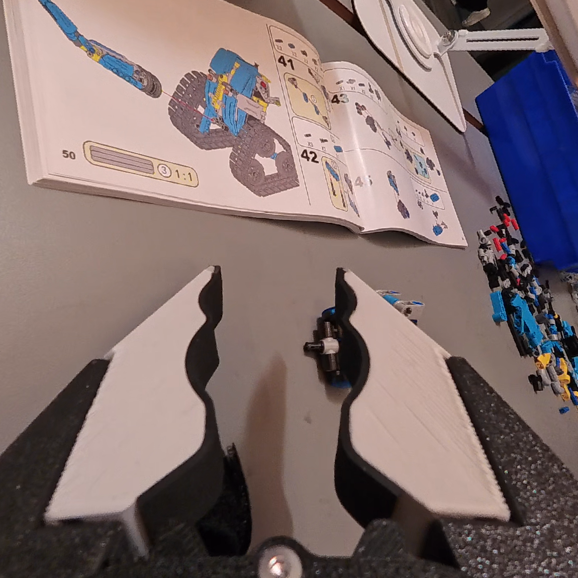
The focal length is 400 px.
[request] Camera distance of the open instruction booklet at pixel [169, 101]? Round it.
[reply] 7 in.
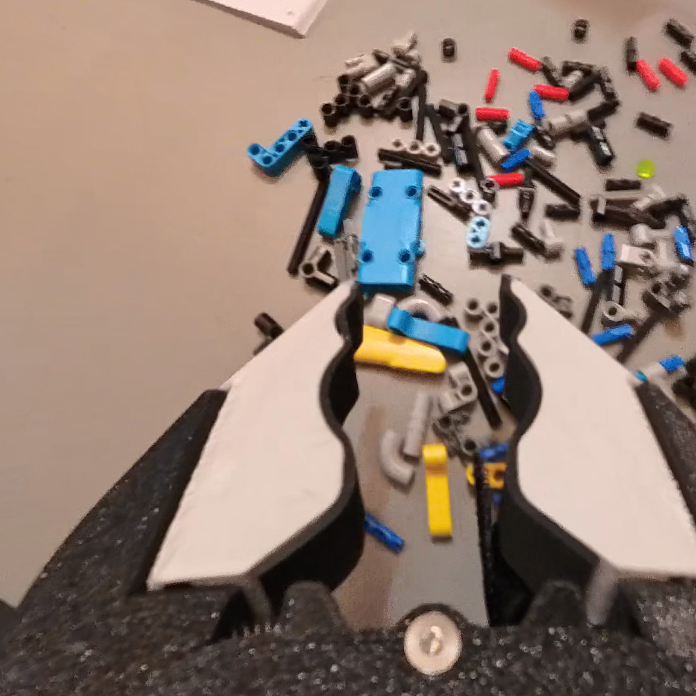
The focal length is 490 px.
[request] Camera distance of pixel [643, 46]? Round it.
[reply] 8 in.
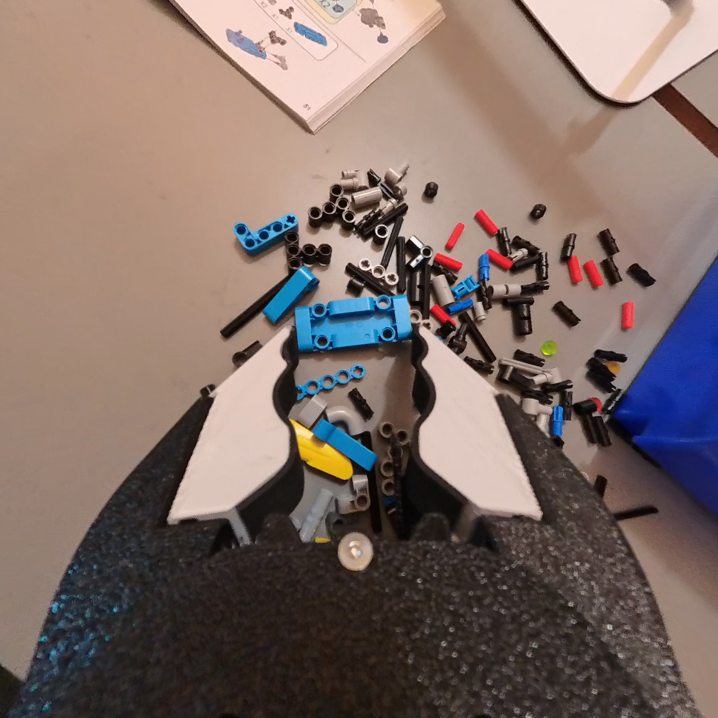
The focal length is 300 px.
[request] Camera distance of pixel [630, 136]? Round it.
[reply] 8 in.
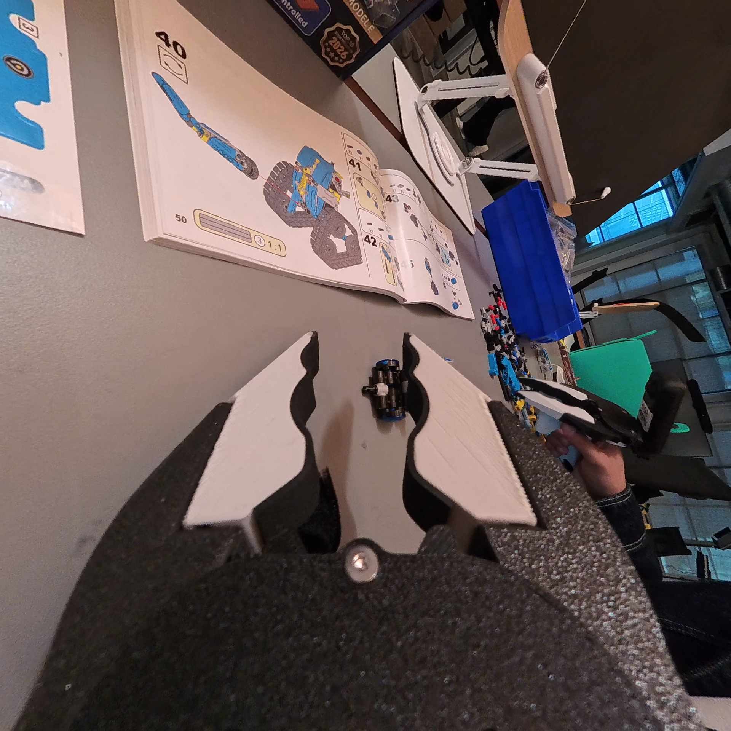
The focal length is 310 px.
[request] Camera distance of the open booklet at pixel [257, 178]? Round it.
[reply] 6 in.
